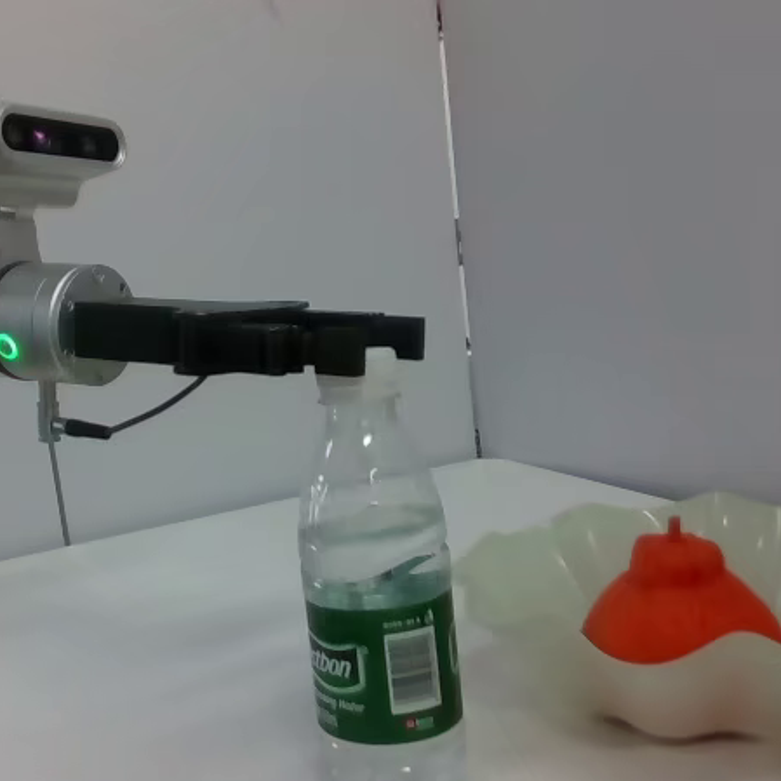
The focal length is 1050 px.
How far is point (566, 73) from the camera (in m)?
0.826
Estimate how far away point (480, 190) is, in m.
0.951
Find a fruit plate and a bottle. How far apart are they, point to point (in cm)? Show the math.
Fruit plate: at (531, 583), depth ≈ 54.9 cm
Bottle: at (376, 557), depth ≈ 39.3 cm
Gap across the image ≈ 10.0 cm
Depth gap = 54.9 - 39.3 = 15.6 cm
Straight-line distance = sqrt(gap across the image^2 + depth gap^2) = sqrt(10.0^2 + 15.6^2) = 18.5 cm
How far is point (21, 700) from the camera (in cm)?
56.6
